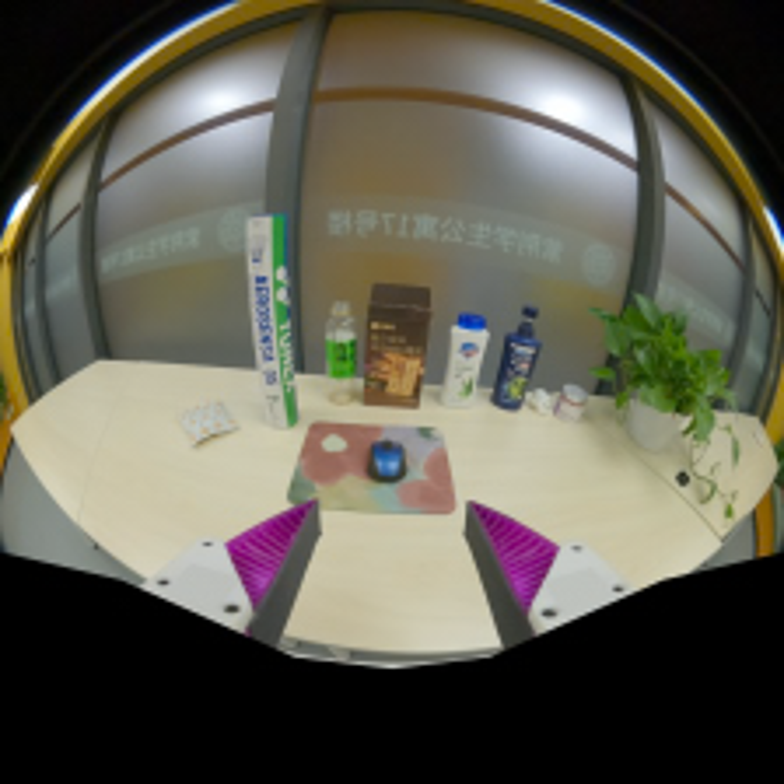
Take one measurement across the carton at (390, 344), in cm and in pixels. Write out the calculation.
Physical size: about 10.6 cm
Edges: (369, 343), (425, 348)
Apparent size = sqrt((425 - 369)^2 + (348 - 343)^2) = 56 px
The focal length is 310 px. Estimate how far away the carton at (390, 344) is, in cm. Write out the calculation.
Distance from the camera = focal length * physical size / apparent size = 310 * 10.6 / 56 = 58.7 cm
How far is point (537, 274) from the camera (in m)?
0.68
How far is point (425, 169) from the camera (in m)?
0.57
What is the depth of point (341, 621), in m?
0.27
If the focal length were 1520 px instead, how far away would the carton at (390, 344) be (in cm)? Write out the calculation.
Distance from the camera = focal length * physical size / apparent size = 1520 * 10.6 / 56 = 287.7 cm
